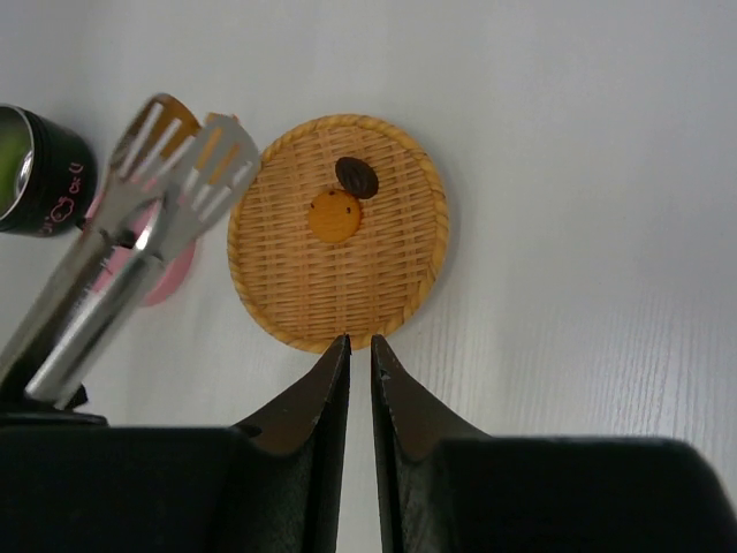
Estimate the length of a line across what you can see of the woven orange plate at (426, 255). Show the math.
Actual size ≈ 17.7 cm
Opposite edges: (283, 341), (397, 127)
Apparent size = sqrt((397 - 283)^2 + (341 - 127)^2) = 242 px
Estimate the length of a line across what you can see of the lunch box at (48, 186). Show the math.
Actual size ≈ 11.0 cm
Opposite edges: (48, 121), (48, 236)
Apparent size = 236 - 121 = 115 px
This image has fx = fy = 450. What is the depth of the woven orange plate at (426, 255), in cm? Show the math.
Distance from the camera = focal length * actual size / apparent size = 450 * 17.7 / 242 = 32.9 cm
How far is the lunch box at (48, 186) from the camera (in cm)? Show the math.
Distance from the camera = focal length * actual size / apparent size = 450 * 11.0 / 115 = 43.0 cm
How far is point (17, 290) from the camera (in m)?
0.48
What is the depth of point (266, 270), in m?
0.36
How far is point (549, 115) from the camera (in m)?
0.30
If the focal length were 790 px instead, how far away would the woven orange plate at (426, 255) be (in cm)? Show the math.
Distance from the camera = focal length * actual size / apparent size = 790 * 17.7 / 242 = 57.8 cm
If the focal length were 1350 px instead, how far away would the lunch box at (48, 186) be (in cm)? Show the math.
Distance from the camera = focal length * actual size / apparent size = 1350 * 11.0 / 115 = 129.1 cm
